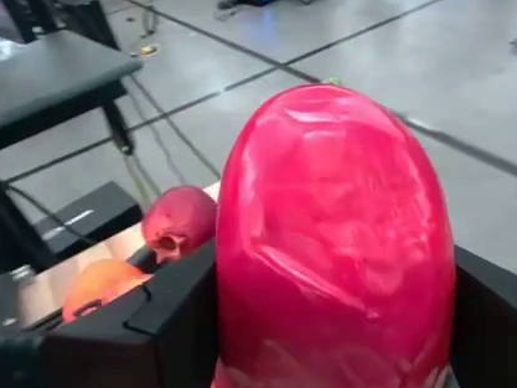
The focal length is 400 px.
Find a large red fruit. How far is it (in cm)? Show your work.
Location: (335, 264)
Edges: (217, 244), (452, 246)
Apparent size = sqrt((452 - 217)**2 + (246 - 244)**2) = 235 px
Real size ~ 4.8 cm
Depth = focal length * real size / apparent size = 400 * 4.8 / 235 = 8.2 cm
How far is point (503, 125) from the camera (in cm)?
212.2
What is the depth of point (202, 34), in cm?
412.9
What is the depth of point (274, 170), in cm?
8.0
